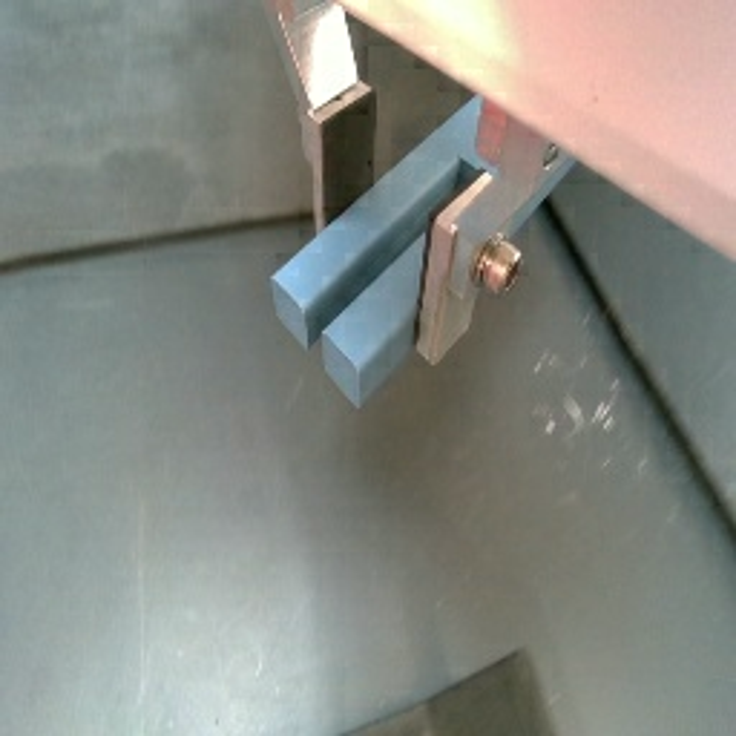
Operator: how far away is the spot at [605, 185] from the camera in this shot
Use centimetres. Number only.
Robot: 26.4
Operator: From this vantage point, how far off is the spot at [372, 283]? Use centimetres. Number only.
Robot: 13.3
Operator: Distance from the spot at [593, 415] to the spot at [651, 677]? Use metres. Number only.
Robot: 0.090
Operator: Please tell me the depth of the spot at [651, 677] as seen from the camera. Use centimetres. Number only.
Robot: 17.5
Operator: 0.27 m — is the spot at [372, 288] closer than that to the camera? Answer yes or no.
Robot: yes
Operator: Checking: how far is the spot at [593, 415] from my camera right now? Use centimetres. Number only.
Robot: 22.8
